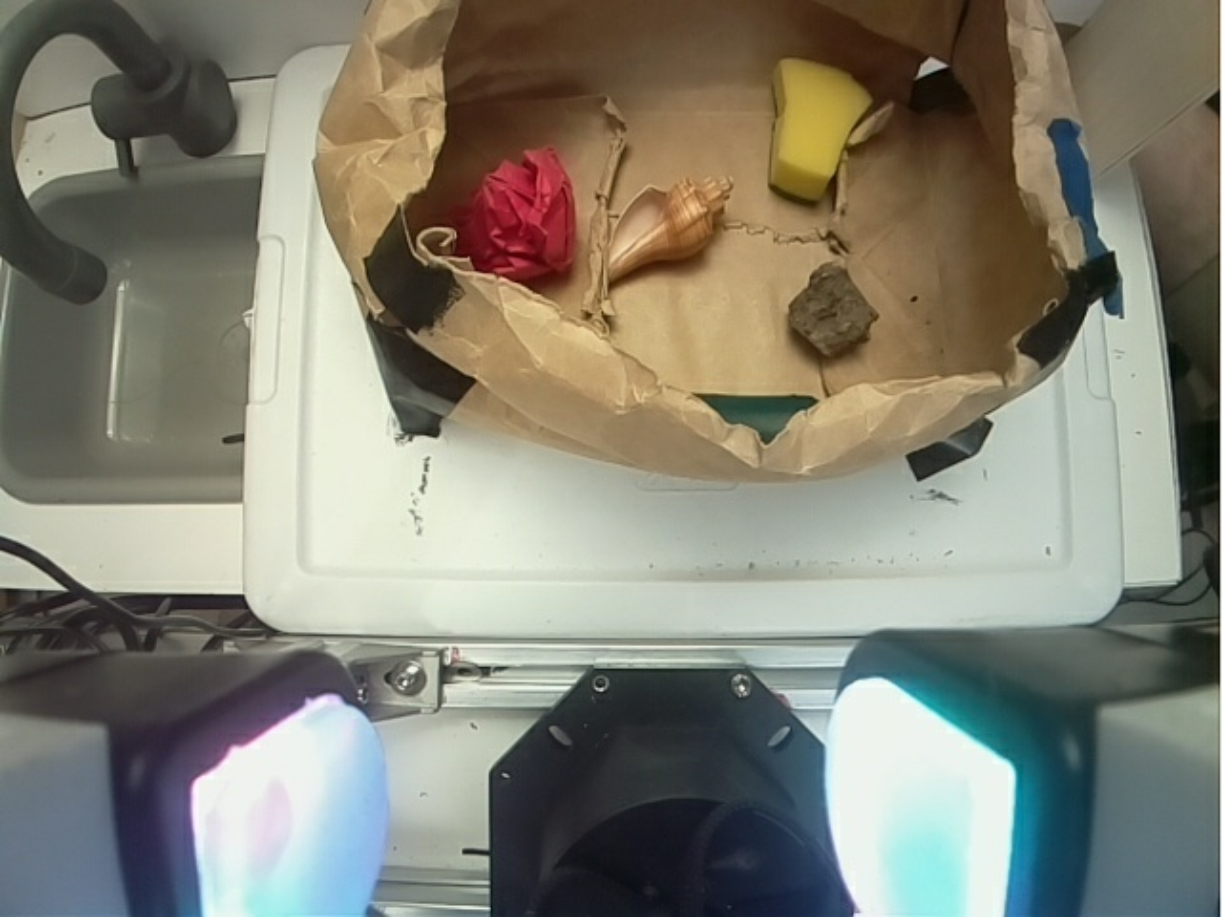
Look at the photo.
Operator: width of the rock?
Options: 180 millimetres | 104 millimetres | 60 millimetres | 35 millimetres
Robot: 35 millimetres
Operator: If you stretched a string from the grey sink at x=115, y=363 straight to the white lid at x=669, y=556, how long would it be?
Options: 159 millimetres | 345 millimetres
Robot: 345 millimetres
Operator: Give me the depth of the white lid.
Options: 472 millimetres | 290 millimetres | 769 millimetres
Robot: 290 millimetres
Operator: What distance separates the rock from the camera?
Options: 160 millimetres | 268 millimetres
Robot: 268 millimetres
